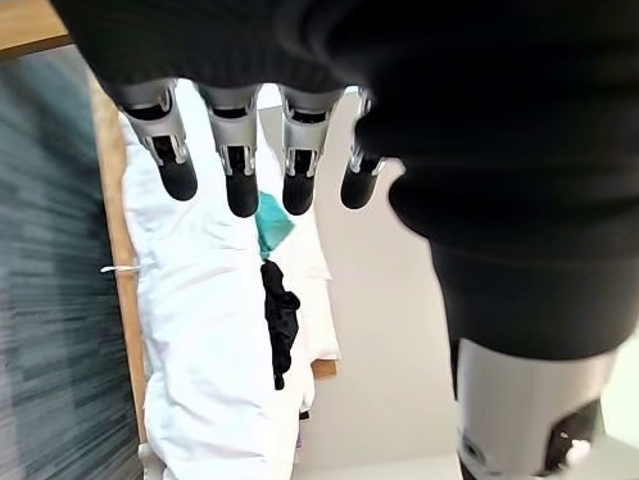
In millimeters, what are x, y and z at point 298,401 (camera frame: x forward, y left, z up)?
(1034, 57, -433)

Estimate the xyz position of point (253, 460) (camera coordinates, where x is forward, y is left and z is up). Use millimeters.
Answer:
(762, 134, -444)

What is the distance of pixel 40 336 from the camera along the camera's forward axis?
0.960m

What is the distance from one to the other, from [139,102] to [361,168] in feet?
0.269

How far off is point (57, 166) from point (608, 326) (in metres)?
1.392

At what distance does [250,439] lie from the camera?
0.768 m

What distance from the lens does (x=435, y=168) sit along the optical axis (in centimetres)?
6.8

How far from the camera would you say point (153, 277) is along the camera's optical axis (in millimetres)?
861

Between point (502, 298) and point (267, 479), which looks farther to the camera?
point (267, 479)

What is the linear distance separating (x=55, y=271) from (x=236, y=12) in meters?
1.234

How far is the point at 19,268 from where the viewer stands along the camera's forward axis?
95.1 centimetres

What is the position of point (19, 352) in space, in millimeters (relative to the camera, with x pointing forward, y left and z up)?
(890, 691, -259)

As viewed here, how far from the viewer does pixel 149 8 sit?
7.1cm

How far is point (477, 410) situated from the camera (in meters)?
0.087

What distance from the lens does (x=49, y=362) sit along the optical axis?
3.181ft

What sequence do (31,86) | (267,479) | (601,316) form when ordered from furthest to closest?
1. (31,86)
2. (267,479)
3. (601,316)

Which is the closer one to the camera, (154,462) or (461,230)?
(461,230)

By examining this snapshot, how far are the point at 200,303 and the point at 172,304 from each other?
5.9cm

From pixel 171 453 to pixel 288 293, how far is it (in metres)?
0.438

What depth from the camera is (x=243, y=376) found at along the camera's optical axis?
0.813 meters

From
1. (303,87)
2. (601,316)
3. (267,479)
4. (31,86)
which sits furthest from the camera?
(31,86)

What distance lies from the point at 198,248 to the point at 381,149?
854 millimetres

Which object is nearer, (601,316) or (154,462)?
(601,316)
